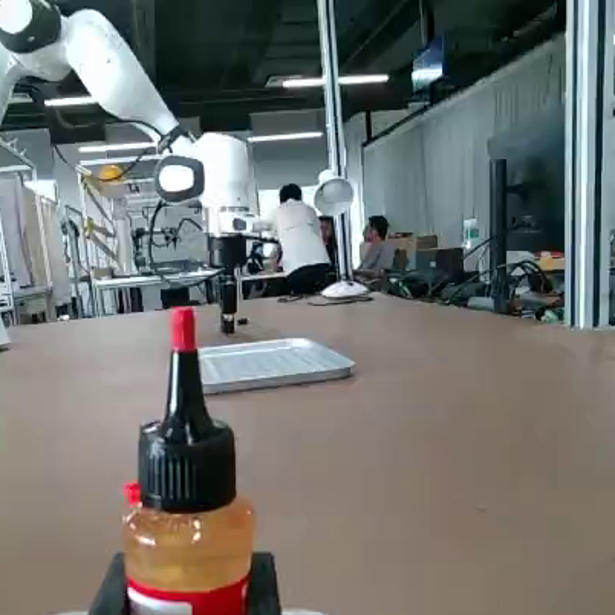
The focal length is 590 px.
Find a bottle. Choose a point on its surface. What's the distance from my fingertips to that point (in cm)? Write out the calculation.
Where the fingertips would meet: at (197, 577), depth ≈ 15.6 cm
Bottle: at (188, 531), depth ≈ 12.3 cm
Forward = object depth - fingertip depth = 12.3 - 15.6 = -3.3 cm
Right of the fingertips ≈ 0.0 cm
Down from the fingertips ≈ -2.1 cm
Distance = sqrt(forward^2 + right^2 + down^2) = sqrt((-3.3)^2 + 0.0^2 + (-2.1)^2) = 3.9 cm
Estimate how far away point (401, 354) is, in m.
0.767
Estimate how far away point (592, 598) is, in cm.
23.4
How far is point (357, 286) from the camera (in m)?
1.712
